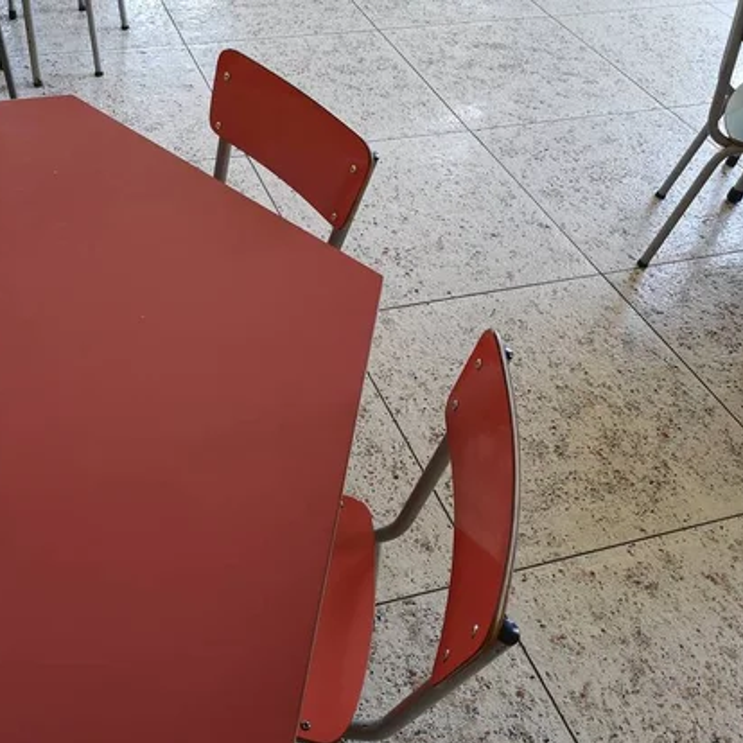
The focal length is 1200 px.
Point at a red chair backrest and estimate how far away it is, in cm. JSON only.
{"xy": [481, 503], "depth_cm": 117.8}
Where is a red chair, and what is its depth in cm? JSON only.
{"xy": [467, 585], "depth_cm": 115.8}
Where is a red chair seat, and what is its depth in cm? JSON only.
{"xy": [341, 629], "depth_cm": 134.5}
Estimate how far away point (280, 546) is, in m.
1.139
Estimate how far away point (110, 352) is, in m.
1.261
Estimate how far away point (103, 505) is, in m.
1.145
